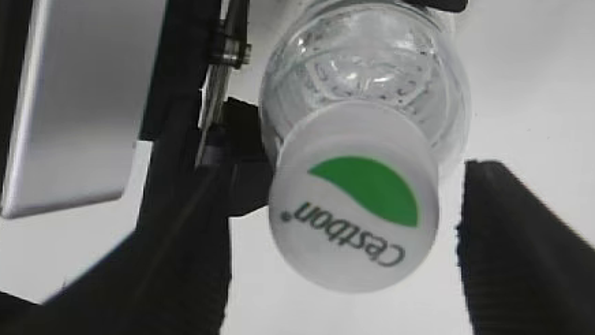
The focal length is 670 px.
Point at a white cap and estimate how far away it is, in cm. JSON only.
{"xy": [355, 186], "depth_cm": 11.7}
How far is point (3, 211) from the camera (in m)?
0.126
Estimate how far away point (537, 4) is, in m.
0.272
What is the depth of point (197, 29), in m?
0.183
